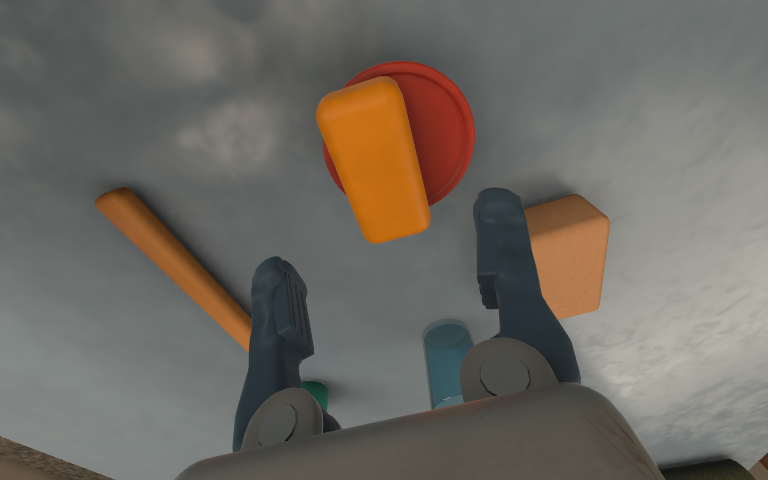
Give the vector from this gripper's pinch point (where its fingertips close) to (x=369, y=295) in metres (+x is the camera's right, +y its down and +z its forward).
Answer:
(-0.018, 0.067, 0.255)

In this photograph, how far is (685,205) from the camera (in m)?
0.32

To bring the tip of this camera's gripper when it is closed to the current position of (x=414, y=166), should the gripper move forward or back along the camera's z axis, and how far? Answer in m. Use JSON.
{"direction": "forward", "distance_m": 0.059}

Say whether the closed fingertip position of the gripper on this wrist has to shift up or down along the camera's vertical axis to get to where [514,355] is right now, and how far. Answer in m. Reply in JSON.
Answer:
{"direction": "down", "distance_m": 0.022}

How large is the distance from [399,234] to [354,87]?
94 millimetres

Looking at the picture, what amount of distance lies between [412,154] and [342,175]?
43 mm

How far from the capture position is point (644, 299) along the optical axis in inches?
16.09

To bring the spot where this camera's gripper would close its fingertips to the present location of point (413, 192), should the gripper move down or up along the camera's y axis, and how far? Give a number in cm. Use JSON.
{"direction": "up", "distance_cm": 3.2}

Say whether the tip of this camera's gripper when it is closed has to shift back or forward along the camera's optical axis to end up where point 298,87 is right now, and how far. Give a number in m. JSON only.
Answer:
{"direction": "forward", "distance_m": 0.116}

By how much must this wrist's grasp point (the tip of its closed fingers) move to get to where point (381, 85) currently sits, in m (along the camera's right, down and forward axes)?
(-0.001, -0.082, 0.034)

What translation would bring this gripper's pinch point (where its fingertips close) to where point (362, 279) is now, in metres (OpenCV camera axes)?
(-0.025, 0.045, 0.239)

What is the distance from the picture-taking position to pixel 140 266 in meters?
0.33

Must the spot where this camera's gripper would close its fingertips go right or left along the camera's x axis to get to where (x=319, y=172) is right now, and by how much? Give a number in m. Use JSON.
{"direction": "left", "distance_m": 0.059}

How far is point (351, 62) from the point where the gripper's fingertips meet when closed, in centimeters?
17.6

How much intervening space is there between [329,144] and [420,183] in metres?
0.06

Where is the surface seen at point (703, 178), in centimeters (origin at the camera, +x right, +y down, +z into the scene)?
(32.1, -6.2, 30.4)

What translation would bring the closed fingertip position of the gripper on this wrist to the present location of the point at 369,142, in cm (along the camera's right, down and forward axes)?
(-0.8, -5.6, 4.6)

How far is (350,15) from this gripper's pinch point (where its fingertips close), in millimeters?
186

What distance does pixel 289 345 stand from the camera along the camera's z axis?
94 millimetres

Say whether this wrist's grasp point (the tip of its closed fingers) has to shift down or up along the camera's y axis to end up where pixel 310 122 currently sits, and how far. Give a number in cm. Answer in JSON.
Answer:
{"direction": "up", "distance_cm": 10.1}
